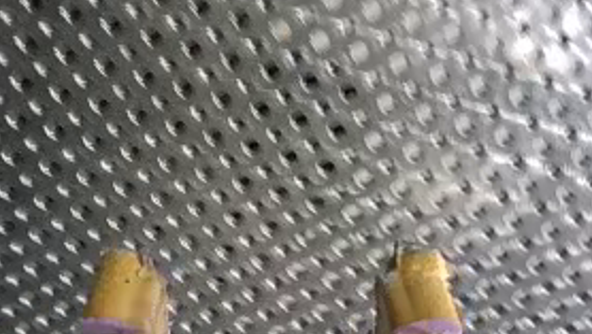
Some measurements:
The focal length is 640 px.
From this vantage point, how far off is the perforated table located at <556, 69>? 0.317m from the camera.
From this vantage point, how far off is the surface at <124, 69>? 0.318m from the camera.
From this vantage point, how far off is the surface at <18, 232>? 0.344m from the camera.
